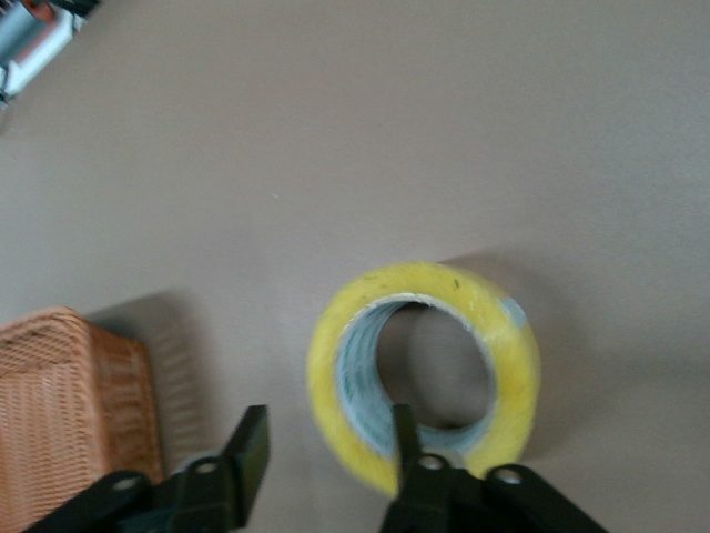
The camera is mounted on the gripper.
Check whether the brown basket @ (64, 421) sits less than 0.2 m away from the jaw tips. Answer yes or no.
no

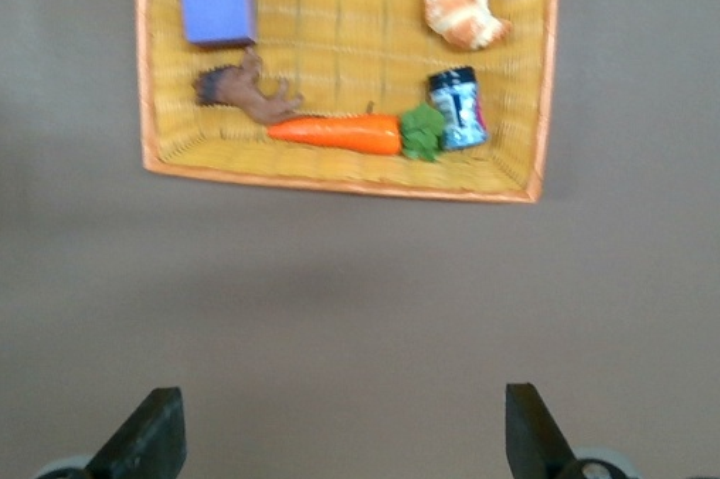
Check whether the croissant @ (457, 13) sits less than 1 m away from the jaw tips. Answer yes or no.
yes

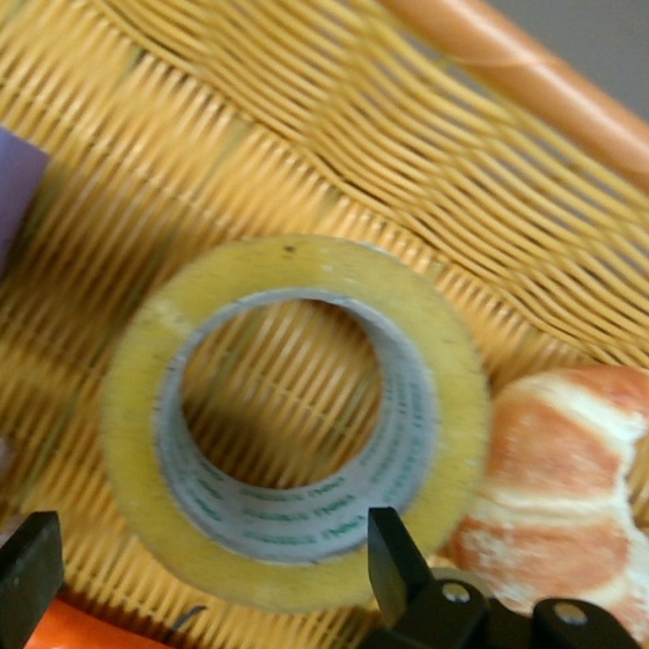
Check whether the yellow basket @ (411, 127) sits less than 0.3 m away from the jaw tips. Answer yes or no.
yes

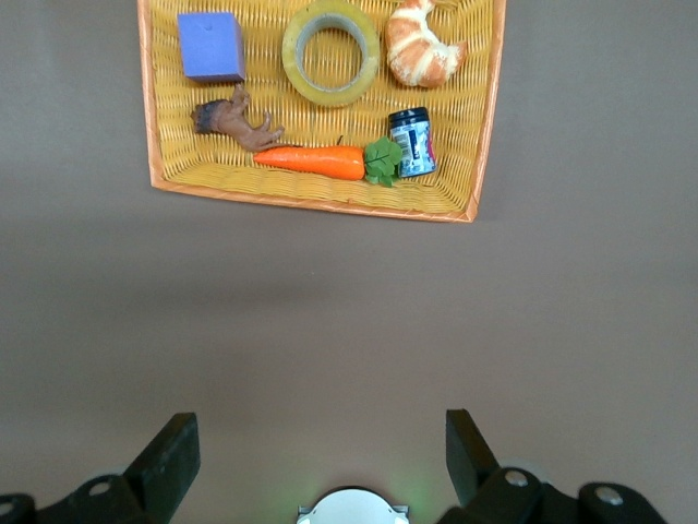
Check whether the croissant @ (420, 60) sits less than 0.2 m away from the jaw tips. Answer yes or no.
no

